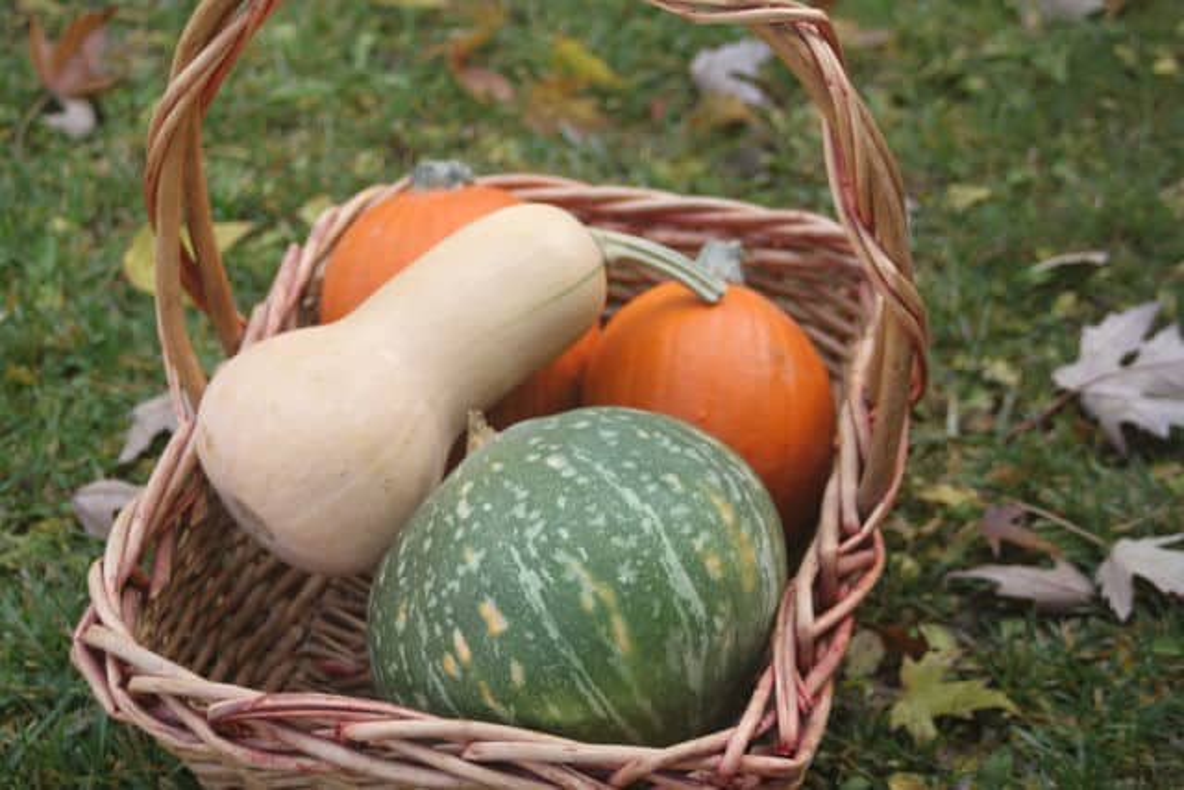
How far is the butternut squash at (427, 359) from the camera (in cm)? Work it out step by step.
Endpoints: (241, 528), (626, 233)
Physical size ≈ 25.2 cm
Apparent size = √((626 − 241)² + (528 − 233)²) = 485 px
Focal length ≈ 2680 px
Depth = focal length × physical size / apparent size = 2680 × 25.2 / 485 = 139.2 cm
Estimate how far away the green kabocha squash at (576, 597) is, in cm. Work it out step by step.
Endpoints: (374, 576), (788, 576)
Physical size ≈ 20.0 cm
Apparent size = 788 − 374 = 414 px
Depth = focal length × physical size / apparent size = 2680 × 20.0 / 414 = 129.5 cm
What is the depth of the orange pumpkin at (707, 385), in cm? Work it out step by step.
Endpoints: (606, 321), (828, 474)
Physical size ≈ 15.0 cm
Apparent size = √((828 − 606)² + (474 − 321)²) = 270 px
Depth = focal length × physical size / apparent size = 2680 × 15.0 / 270 = 148.9 cm
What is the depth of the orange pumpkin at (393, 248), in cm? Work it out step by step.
Endpoints: (328, 253), (579, 401)
Physical size ≈ 16.8 cm
Apparent size = √((579 − 328)² + (401 − 253)²) = 291 px
Depth = focal length × physical size / apparent size = 2680 × 16.8 / 291 = 154.7 cm
